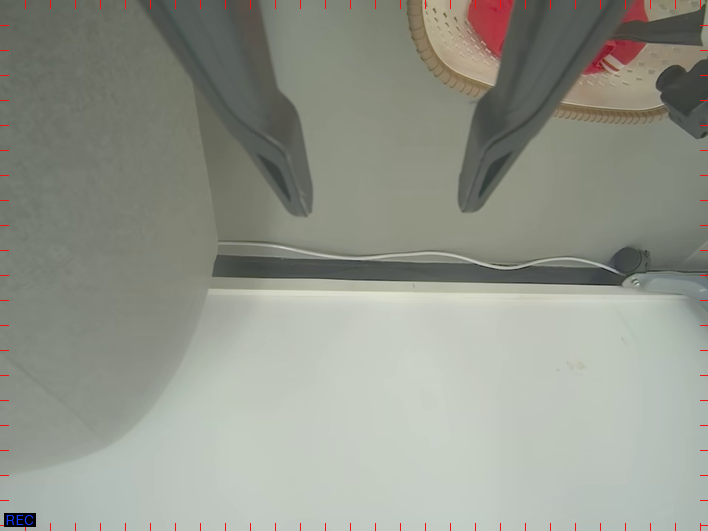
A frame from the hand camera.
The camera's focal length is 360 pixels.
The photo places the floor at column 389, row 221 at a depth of 60 centimetres.
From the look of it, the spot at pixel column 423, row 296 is 65 centimetres from the camera.
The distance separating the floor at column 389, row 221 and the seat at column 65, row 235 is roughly 47 centimetres.
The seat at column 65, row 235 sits 18 centimetres from the camera.
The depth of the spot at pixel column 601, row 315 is 68 centimetres.
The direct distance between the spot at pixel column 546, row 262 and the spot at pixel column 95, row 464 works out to 77 centimetres.
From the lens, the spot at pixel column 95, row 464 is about 43 centimetres away.
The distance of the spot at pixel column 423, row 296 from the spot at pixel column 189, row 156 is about 45 centimetres.
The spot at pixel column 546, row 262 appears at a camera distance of 72 centimetres.
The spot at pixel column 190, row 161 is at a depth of 32 centimetres.
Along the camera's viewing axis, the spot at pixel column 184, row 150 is 30 centimetres out.
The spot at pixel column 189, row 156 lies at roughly 31 centimetres from the camera.
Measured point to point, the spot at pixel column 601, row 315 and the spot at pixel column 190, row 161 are 75 centimetres apart.
